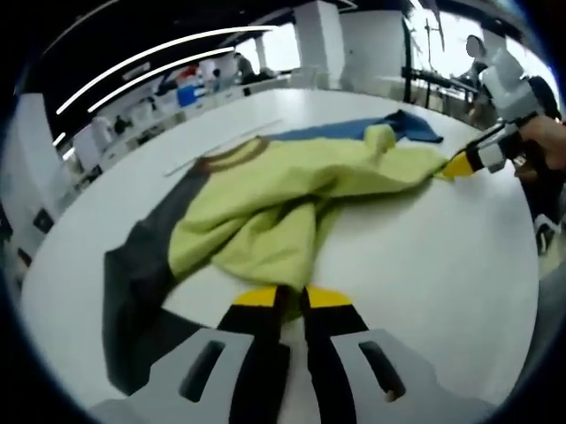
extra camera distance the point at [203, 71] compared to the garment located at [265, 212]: 382.9 centimetres
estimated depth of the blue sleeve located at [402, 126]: 30.3 centimetres
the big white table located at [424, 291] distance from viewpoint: 9.7 centimetres
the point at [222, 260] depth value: 14.1 centimetres
